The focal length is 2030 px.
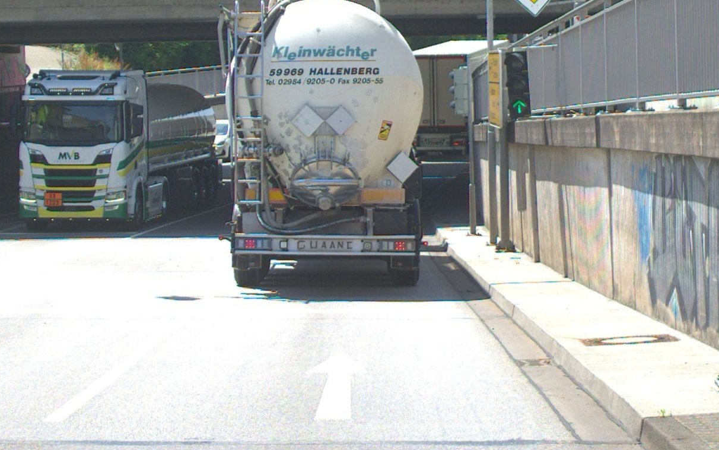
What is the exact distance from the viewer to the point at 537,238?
1349 inches

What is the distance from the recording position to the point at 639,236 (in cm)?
2069

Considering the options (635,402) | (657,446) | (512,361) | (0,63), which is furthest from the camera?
(0,63)

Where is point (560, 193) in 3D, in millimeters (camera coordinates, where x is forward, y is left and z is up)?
(29369, -2911, 454)

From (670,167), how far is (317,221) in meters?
7.48

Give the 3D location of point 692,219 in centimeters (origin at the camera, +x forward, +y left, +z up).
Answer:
(1691, -278, 4)

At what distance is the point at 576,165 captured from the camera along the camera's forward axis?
26775mm

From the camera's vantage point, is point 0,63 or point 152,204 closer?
point 152,204

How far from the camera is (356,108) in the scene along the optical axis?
81.2 feet

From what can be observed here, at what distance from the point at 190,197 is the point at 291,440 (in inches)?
1519

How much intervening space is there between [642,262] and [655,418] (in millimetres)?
8817

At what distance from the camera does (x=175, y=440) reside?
39.1ft

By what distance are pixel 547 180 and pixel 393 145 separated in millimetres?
5702

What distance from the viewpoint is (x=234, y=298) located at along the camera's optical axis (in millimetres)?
24925

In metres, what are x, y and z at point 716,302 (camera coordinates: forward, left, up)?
(15.88, -2.80, -0.60)

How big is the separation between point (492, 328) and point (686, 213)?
3229mm

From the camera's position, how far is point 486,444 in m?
11.7

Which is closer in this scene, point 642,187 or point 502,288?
point 642,187

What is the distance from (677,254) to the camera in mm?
17895

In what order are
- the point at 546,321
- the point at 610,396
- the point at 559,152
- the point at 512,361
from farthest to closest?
the point at 559,152 > the point at 546,321 > the point at 512,361 > the point at 610,396

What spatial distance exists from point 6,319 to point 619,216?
665 centimetres

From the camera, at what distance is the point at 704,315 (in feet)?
54.5

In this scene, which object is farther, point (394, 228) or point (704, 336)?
point (394, 228)
